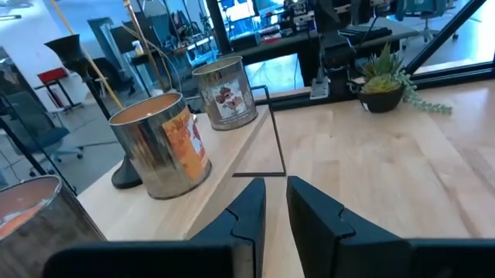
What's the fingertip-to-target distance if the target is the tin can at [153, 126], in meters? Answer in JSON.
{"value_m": 0.145}
